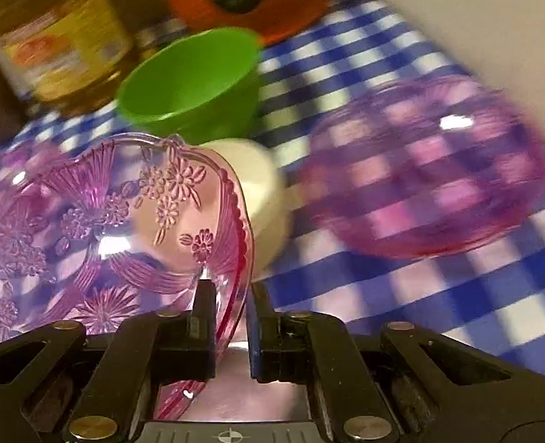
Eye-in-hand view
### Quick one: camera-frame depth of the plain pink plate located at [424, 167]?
I'd estimate 34.6 centimetres.

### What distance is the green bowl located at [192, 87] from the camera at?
About 48.8 centimetres.

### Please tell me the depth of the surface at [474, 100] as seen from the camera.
It's 33.1 centimetres away.

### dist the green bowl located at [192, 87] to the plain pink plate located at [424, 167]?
~26.9 centimetres

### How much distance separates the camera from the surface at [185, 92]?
48.8 centimetres from the camera.

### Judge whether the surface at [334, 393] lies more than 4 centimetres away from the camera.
Yep.

